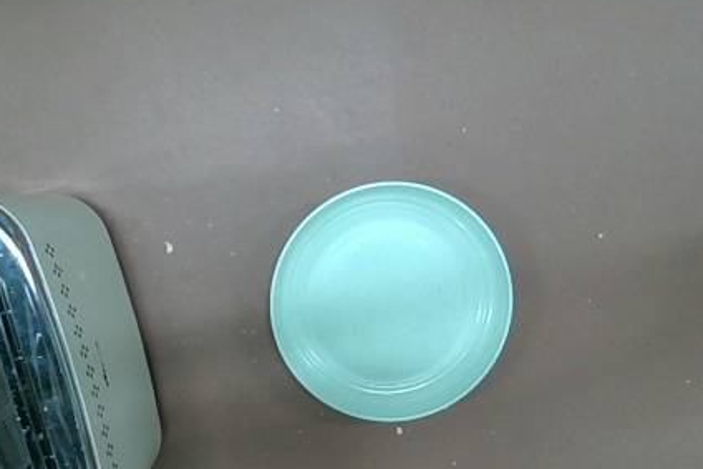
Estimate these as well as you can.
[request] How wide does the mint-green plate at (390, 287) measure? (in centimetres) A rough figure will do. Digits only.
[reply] 20
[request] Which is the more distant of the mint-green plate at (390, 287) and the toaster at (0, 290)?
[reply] mint-green plate
